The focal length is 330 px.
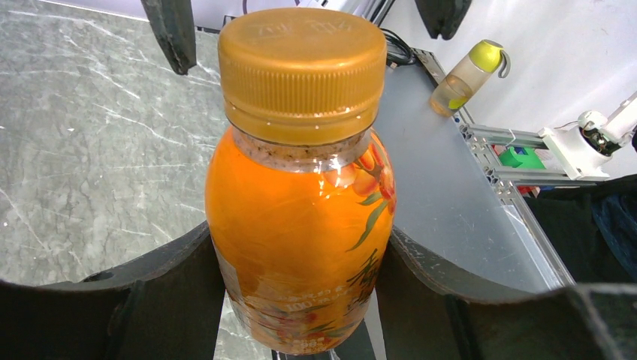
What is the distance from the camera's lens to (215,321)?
11.5 centimetres

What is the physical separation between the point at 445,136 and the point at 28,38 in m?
0.743

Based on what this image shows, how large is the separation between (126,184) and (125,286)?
14.98 inches

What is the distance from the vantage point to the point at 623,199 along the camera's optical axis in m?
0.788

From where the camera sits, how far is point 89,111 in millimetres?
427

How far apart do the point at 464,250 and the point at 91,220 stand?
0.533 metres

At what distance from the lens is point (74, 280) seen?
1.047 ft

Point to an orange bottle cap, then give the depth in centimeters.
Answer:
[302, 71], 6.2 centimeters

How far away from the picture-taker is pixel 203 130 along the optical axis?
0.480 metres

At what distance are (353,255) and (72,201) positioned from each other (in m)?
0.389

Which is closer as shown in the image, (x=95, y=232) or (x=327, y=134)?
(x=327, y=134)

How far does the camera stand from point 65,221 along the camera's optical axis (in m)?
0.345

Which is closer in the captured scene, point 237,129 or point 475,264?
point 237,129

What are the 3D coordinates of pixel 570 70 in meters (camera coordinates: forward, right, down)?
(1.242, 0.980, -0.432)

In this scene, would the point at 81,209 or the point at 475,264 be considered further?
the point at 475,264

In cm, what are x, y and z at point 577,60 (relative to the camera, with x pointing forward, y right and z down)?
(121.0, 98.1, -46.0)

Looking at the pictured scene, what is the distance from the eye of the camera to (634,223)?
0.761m

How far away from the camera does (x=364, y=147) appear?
0.086 metres
